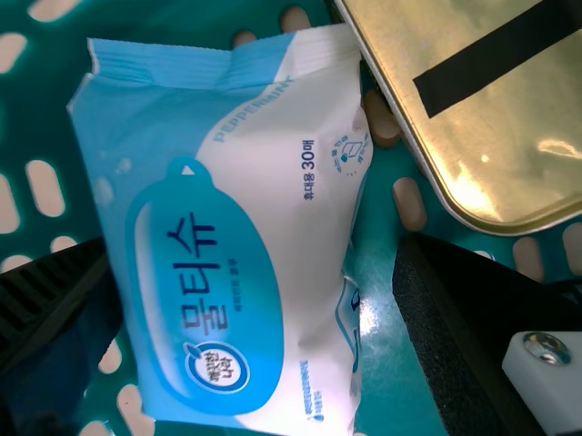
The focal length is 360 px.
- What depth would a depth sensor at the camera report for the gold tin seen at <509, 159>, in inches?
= 3.3
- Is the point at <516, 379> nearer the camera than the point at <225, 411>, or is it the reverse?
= point at <516, 379>
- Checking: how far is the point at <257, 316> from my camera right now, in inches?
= 3.9
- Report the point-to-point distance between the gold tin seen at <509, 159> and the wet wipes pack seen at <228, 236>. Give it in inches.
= 2.8
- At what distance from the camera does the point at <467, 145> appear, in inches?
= 3.4
